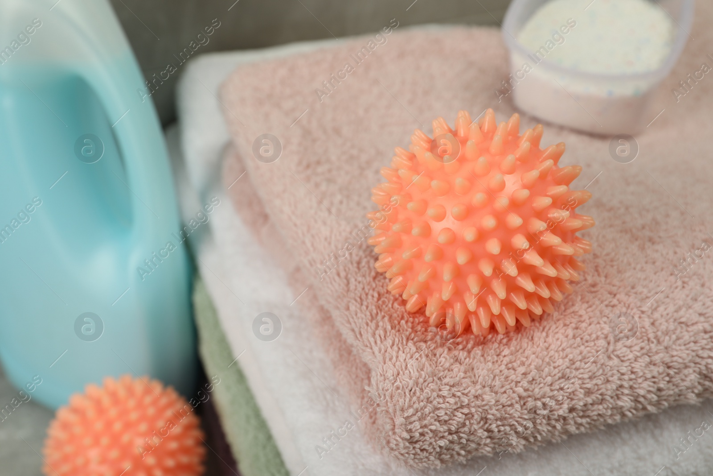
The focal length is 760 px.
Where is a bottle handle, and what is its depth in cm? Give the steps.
Position in the image: (133, 138)
Edges: (112, 12), (155, 228)
Span in pixels = √((155 − 112)² + (228 − 12)²) = 220 px
True span ≈ 9.5 cm
Depth = focal length × true span ÷ span in pixels = 760 × 9.5 ÷ 220 = 32.8 cm
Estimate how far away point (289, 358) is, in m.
0.303
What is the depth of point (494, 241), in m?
0.237
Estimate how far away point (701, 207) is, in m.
0.313
